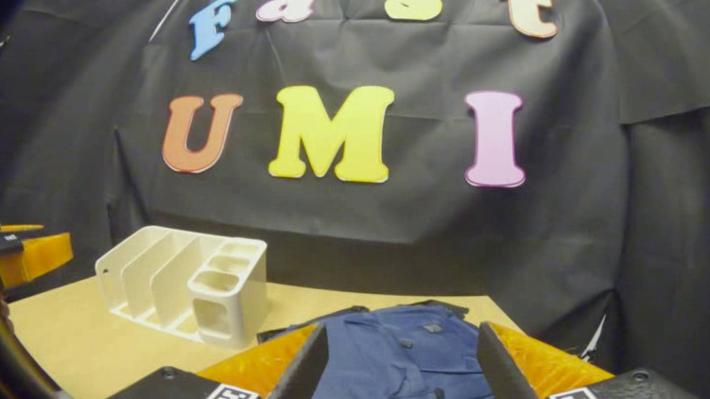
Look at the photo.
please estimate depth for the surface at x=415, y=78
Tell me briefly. The depth of the surface at x=415, y=78 is 82.6 cm.
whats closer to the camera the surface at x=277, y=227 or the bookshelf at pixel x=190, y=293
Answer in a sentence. From the camera's viewpoint, the closer of the surface at x=277, y=227 and the bookshelf at pixel x=190, y=293 is the bookshelf at pixel x=190, y=293.
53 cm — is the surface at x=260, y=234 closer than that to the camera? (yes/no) No.
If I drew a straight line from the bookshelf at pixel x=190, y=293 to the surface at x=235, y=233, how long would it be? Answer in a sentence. The bookshelf at pixel x=190, y=293 and the surface at x=235, y=233 are 44.8 cm apart.
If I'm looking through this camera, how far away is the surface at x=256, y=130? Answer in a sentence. In camera coordinates, the surface at x=256, y=130 has a depth of 90.3 cm.
